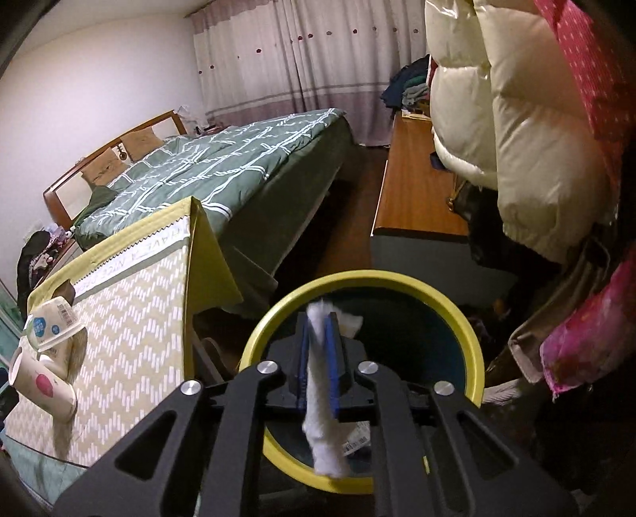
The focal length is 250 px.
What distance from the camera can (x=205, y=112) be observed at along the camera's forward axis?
2.83 metres

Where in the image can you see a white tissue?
[324, 429]

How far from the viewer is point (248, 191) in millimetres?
841

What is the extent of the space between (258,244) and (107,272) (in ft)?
1.98

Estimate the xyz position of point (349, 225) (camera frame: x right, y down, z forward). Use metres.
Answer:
(0.228, -0.229, 1.590)

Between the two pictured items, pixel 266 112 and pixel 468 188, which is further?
pixel 266 112

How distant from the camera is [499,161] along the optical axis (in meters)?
0.15

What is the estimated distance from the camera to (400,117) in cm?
140.5

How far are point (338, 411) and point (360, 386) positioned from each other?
1.3 cm

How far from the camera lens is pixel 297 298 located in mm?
273

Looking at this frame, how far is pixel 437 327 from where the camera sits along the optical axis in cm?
24.0

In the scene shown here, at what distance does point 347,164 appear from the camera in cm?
230.1

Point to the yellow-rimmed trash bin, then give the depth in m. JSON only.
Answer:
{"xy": [472, 341], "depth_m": 0.190}

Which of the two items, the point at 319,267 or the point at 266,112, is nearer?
the point at 319,267

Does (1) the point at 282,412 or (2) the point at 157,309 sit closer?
(1) the point at 282,412

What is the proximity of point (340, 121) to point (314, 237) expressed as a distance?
100.5cm

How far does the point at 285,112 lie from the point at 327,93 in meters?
0.59

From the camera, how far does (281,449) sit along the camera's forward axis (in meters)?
0.16

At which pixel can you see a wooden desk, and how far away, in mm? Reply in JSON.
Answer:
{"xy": [413, 198], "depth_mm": 616}

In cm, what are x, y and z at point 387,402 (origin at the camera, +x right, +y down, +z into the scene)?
(2.2, 4.2, 6.2)
